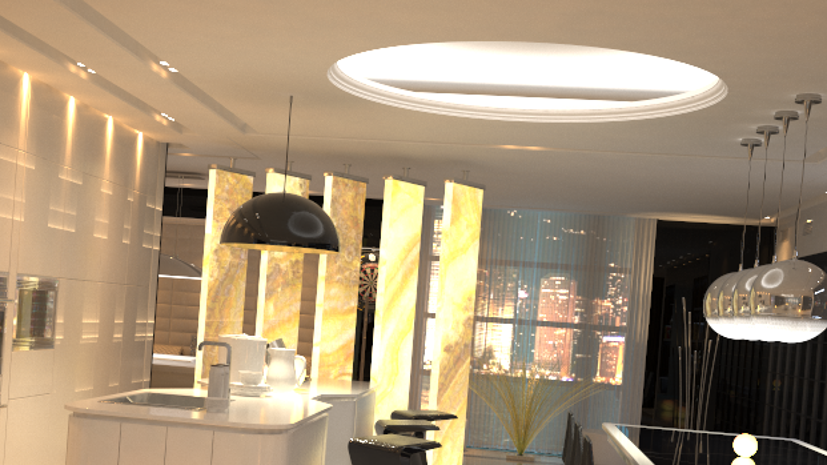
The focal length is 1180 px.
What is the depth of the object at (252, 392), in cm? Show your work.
Edge pixels: (231, 392), (269, 391)
True size: about 21.2 cm
Size in the image = sqrt((269 - 231)^2 + (392 - 391)^2) = 38 px
Distance from the camera = focal length * true size / size in the image = 1180 * 21.2 / 38 = 658.3 cm
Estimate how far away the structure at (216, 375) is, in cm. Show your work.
Edge pixels: (213, 340), (223, 411)
True size: about 34.8 cm
Size in the image = sqrt((223 - 213)^2 + (411 - 340)^2) = 72 px
Distance from the camera = focal length * true size / size in the image = 1180 * 34.8 / 72 = 570.3 cm
